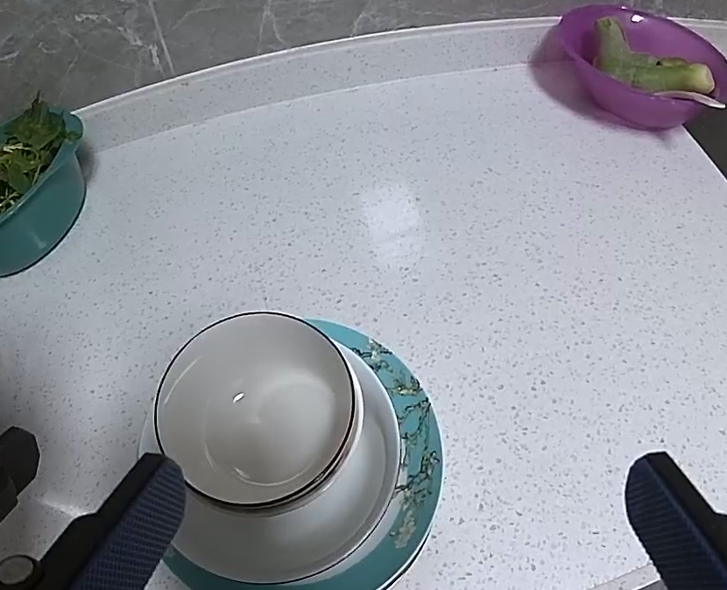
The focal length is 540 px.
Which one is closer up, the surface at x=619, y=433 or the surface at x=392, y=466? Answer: surface at x=392, y=466
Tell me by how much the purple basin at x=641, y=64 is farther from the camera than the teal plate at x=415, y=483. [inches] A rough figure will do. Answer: 9
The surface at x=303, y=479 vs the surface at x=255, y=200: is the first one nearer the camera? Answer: Yes
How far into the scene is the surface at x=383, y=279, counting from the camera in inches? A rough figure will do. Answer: 17
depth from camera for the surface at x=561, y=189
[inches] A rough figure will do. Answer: 19
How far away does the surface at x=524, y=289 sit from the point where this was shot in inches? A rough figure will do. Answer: 17
